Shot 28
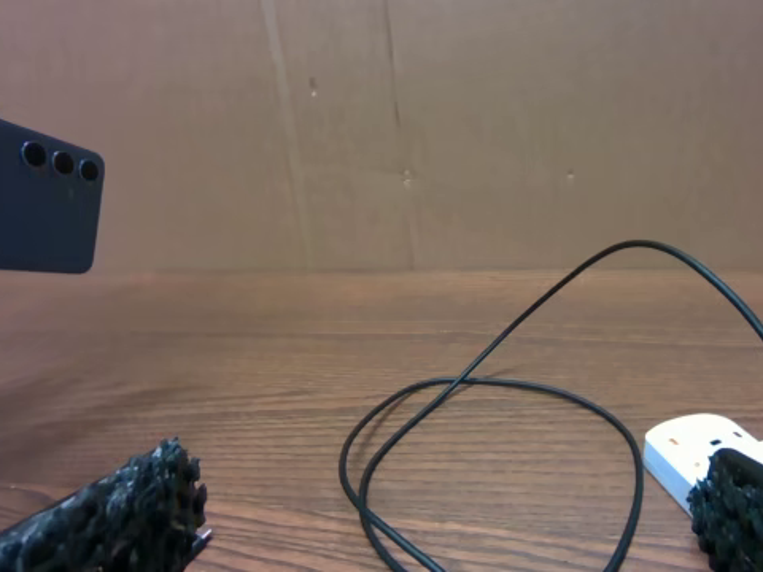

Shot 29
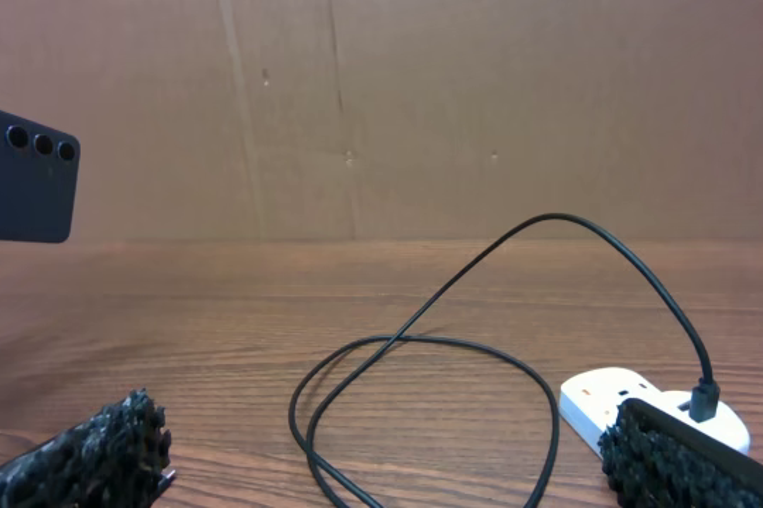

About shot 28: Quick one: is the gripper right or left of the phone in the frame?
right
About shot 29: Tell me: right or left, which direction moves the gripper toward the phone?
left
